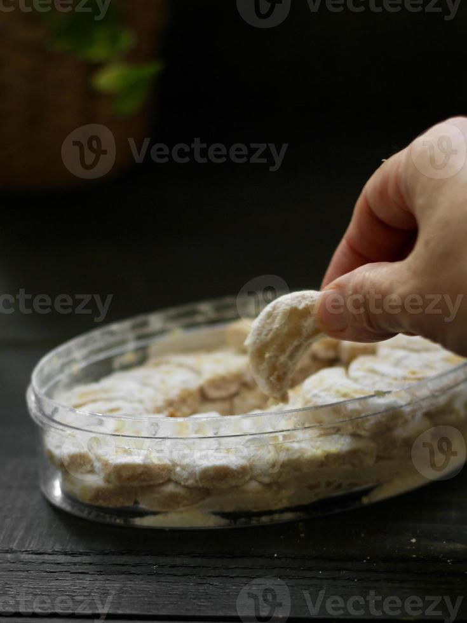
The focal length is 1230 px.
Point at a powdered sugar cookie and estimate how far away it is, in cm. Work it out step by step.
Position in the image: (281, 340)
Edges: (263, 391), (300, 292)
Size in the image = √((300 - 263)² + (391 - 292)²) = 106 px
True size ≈ 4.4 cm
Depth = focal length · true size / size in the image = 1230 · 4.4 / 106 = 51.1 cm
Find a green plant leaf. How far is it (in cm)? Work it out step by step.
Position in the image: (127, 84)
Edges: (96, 90), (162, 68)
Size in the image = √((162 - 96)² + (90 - 68)²) = 70 px
True size ≈ 4.7 cm
Depth = focal length · true size / size in the image = 1230 · 4.7 / 70 = 82.6 cm
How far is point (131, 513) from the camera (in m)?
0.510
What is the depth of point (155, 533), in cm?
50.8
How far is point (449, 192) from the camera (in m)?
0.466
